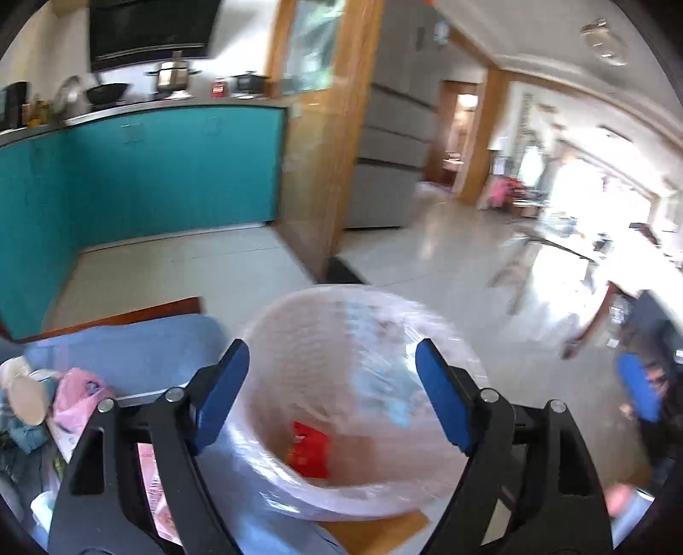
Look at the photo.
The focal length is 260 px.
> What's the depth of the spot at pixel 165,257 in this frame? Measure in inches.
about 45.9 in
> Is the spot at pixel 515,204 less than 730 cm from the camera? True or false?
true
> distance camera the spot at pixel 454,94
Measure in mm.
about 3171 mm
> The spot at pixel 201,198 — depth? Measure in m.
about 1.300 m
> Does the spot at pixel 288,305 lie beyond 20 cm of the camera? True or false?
true
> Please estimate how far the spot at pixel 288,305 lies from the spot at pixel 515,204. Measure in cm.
about 425.3 cm
